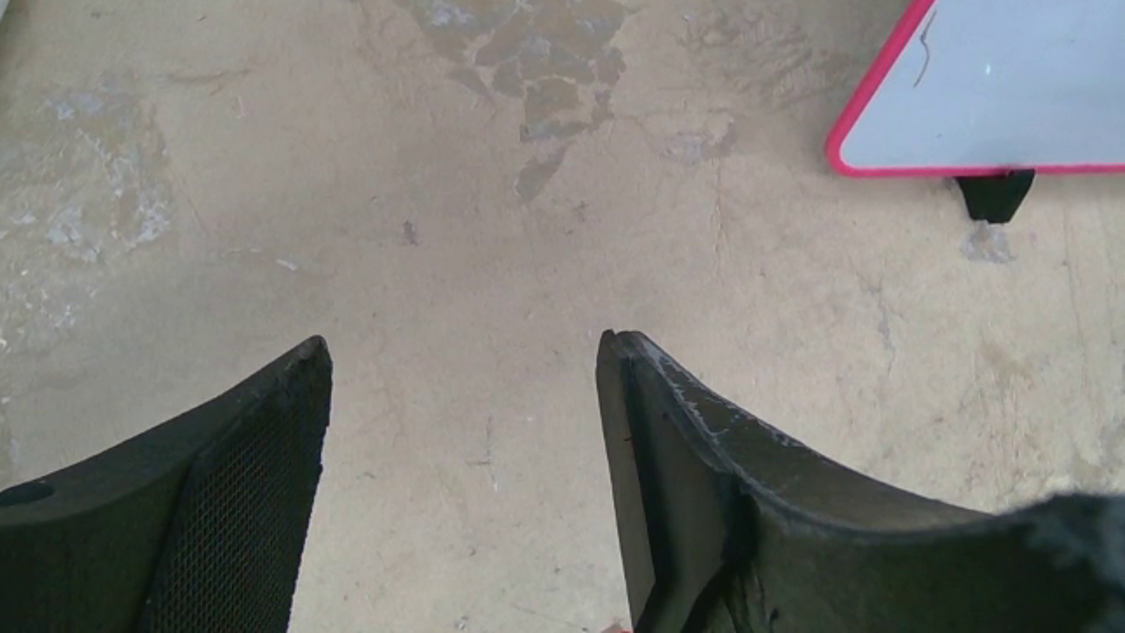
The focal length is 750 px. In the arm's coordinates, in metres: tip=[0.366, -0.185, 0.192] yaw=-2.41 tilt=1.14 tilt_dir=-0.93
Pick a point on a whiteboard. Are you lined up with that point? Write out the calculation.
Whiteboard: pixel (1057, 65)
Spot straight below the gripper: (417, 395)
Error right in the picture ≈ 0.265 m
Error up in the picture ≈ 0.136 m
Picture right, in the arm's axes = (cos(yaw), sin(yaw)) = (cos(-2.41), sin(-2.41)) = (-0.744, -0.668)
Picture up, in the arm's axes = (-sin(yaw), cos(yaw)) = (0.668, -0.744)
Move = error right · picture right + error up · picture up = 0.265 · (-0.744, -0.668) + 0.136 · (0.668, -0.744) = (-0.106, -0.278) m
New position = tip + move = (0.366, -0.185) + (-0.106, -0.278) = (0.260, -0.463) m
Length of the move = √((-0.106)² + (-0.278)²) = 0.298 m
Lined up (within 0.02 m)? 0.298 ≥ 0.02, so no
